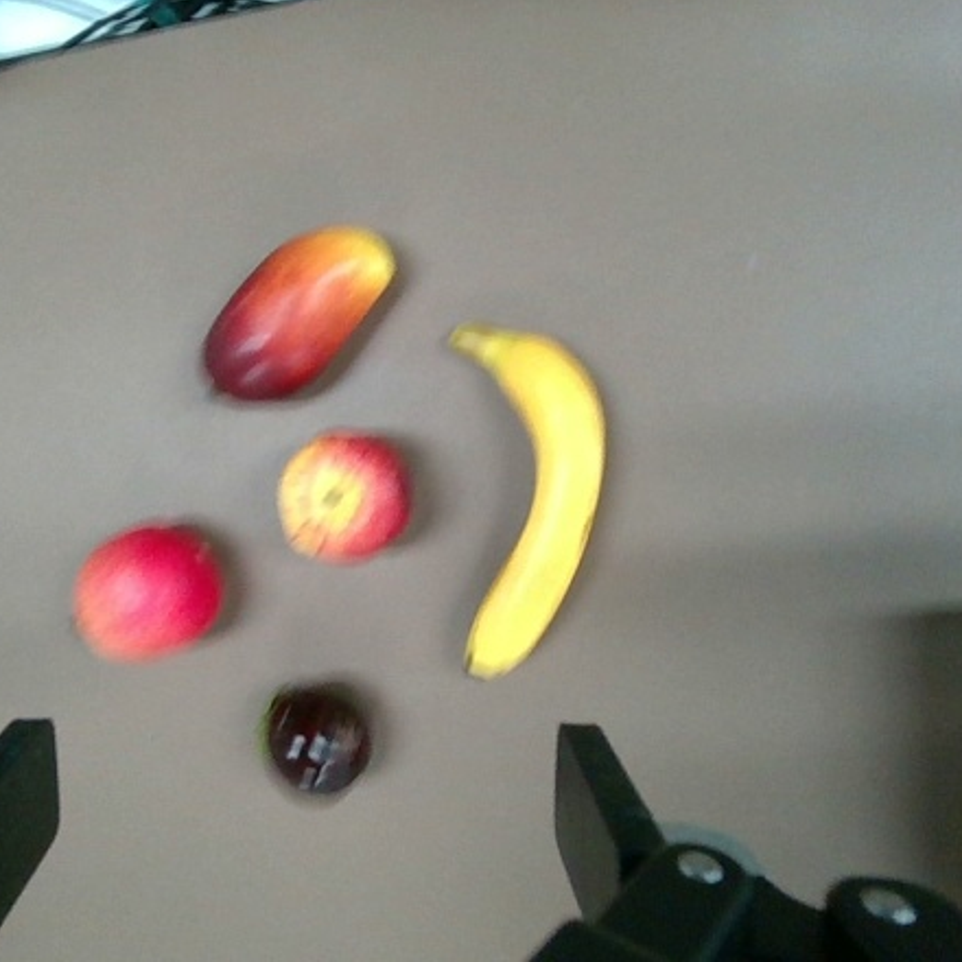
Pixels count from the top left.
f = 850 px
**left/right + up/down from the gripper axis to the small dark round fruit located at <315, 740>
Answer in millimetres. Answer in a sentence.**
The sideways and vertical offset from the gripper's axis to the small dark round fruit located at <315, 740> is 13 millimetres left and 118 millimetres down.

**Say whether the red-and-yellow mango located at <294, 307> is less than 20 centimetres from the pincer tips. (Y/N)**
N.

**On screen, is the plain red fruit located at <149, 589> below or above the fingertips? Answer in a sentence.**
The plain red fruit located at <149, 589> appears above the fingertips in the picture.

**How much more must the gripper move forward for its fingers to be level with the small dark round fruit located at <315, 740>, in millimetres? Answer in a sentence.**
The gripper's remaining advance to be level with the small dark round fruit located at <315, 740> is 276 millimetres.

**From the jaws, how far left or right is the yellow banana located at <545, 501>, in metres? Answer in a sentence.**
Relative to the jaws, the side-to-side position of the yellow banana located at <545, 501> is 0.107 metres right.

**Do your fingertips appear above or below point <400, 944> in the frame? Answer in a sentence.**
In the frame, the fingertips are above point <400, 944>.

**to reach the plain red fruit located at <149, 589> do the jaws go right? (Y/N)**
N.

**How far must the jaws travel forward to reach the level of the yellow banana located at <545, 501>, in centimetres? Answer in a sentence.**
The along-axis distance from the fingertips to the yellow banana located at <545, 501> works out to 27.8 centimetres.

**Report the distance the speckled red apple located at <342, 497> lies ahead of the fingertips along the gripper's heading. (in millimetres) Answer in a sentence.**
The approach-axis offset between the TCP and the speckled red apple located at <342, 497> is 267 millimetres.

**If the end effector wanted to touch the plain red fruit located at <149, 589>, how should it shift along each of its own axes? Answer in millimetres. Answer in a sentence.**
In the gripper's frame, the offset from the fingertips to the plain red fruit located at <149, 589> is 102 millimetres left, 39 millimetres down and 285 millimetres forward.

